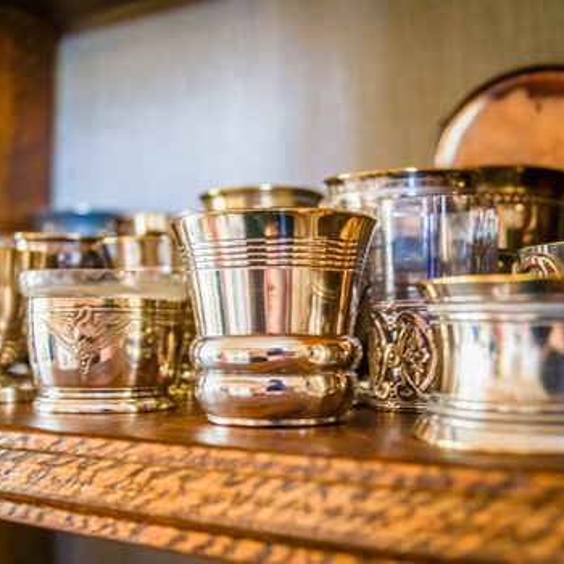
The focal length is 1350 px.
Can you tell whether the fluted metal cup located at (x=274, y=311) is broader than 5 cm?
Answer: yes
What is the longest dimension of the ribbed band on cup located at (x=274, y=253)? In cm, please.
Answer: about 6.9 cm
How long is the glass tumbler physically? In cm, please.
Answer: about 9.4 cm
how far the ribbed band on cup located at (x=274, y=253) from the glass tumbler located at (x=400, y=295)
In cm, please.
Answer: about 8.3 cm
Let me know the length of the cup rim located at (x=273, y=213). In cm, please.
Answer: about 7.4 cm
